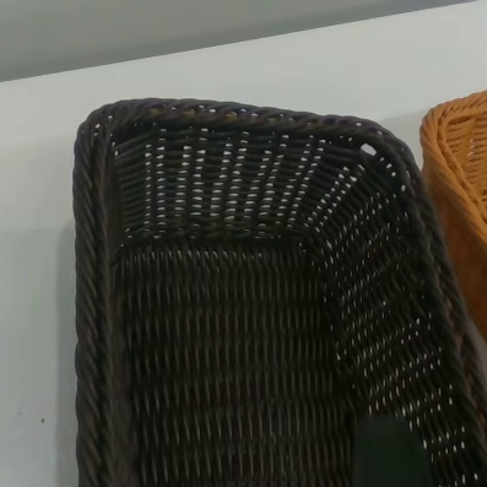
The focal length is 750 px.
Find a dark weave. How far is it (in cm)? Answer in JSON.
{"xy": [268, 299], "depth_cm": 48.9}
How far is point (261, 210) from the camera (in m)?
0.50
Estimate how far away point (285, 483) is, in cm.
10.0
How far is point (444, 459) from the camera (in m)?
0.39
